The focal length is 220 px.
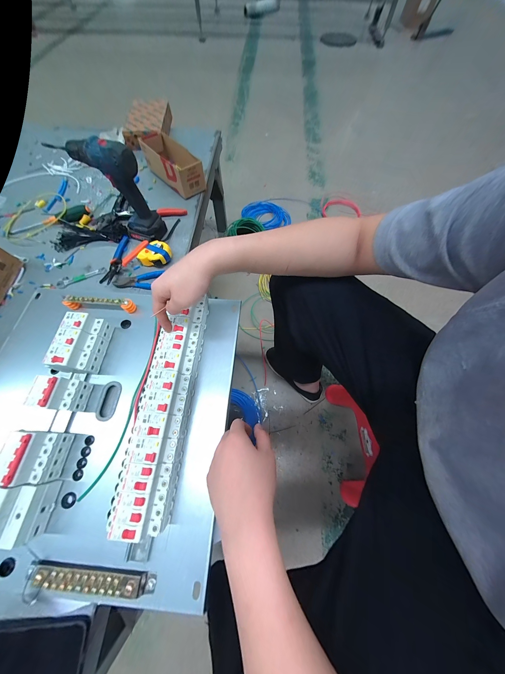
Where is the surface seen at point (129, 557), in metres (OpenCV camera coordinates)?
(-0.191, 0.342, 0.335)

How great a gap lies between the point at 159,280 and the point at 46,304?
0.425 meters

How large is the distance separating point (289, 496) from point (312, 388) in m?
0.367

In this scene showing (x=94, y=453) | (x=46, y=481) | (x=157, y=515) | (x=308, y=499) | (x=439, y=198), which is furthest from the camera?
(x=308, y=499)

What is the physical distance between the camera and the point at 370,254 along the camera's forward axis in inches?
13.57

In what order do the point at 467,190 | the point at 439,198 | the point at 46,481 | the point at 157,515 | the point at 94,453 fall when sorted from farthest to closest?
the point at 94,453 → the point at 46,481 → the point at 157,515 → the point at 439,198 → the point at 467,190

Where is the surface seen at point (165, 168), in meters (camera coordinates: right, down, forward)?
(-0.270, -0.520, 0.668)

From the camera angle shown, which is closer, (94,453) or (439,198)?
(439,198)

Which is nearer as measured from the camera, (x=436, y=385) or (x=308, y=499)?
(x=436, y=385)

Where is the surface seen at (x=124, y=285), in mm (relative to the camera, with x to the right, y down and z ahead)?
(-324, -131, 547)

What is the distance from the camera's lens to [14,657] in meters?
0.303

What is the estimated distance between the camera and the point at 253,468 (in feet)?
0.862

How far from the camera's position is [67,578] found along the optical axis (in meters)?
0.314

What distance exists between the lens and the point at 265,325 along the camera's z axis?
990 mm

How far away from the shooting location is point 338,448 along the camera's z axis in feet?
2.610

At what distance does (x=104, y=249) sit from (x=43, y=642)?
76.3 cm

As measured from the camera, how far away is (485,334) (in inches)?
9.94

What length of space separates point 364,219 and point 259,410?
70.7 cm

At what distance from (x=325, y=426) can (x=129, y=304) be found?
2.546 feet

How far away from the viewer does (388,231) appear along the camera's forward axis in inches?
12.15

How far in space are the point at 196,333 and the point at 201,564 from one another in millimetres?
372

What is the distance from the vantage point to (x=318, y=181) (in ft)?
5.374

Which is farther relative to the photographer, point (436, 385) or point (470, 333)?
point (436, 385)
